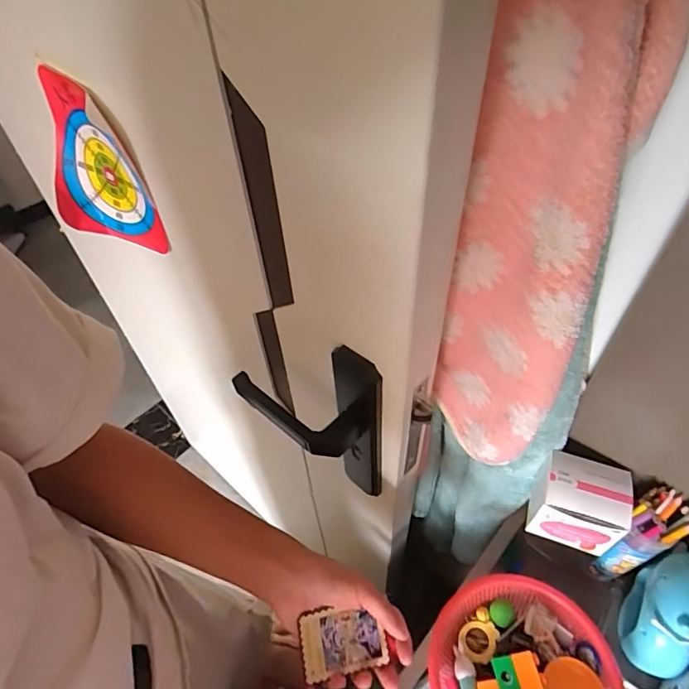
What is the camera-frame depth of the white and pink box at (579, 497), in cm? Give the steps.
Opposite edges: (533, 489), (631, 522)
Real size across the view: about 11.1 cm
Apparent size = sqrt((631 - 533)^2 + (522 - 489)^2) = 103 px
Focal length: about 470 px
Distance from the camera = focal length * real size / apparent size = 470 * 11.1 / 103 = 50.7 cm
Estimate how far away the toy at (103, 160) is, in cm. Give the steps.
Opposite edges: (43, 63), (124, 240)
Real size across the view: about 20.6 cm
Apparent size = sqrt((124 - 43)^2 + (240 - 63)^2) = 195 px
Distance from the camera = focal length * real size / apparent size = 470 * 20.6 / 195 = 49.7 cm
